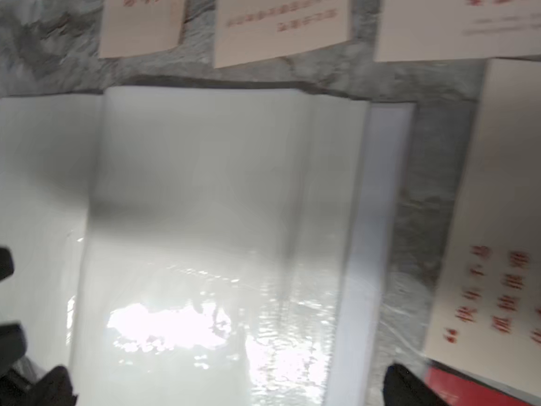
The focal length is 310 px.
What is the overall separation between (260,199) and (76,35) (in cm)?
24.9

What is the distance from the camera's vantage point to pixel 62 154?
0.272m

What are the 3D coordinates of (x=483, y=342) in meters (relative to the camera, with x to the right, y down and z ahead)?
(0.105, 0.065, 0.170)

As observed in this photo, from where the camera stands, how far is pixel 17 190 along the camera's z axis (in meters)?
0.293

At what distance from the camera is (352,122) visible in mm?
193

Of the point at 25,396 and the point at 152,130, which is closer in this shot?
the point at 25,396

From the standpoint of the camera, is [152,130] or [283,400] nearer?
[283,400]

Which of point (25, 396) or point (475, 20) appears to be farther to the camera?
point (475, 20)

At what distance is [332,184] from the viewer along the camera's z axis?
0.193 metres

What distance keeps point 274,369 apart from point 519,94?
19.0 centimetres

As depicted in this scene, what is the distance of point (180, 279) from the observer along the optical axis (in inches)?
8.29

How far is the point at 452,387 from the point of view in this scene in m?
0.173

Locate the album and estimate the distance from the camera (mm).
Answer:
(208, 199), 208 mm

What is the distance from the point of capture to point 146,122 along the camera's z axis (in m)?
0.219

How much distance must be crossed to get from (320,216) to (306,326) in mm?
62

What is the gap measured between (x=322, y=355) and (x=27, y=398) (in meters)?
0.156

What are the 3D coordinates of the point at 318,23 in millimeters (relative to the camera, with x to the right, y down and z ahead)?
(29, -106, 206)

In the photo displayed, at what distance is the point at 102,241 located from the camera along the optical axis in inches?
9.07
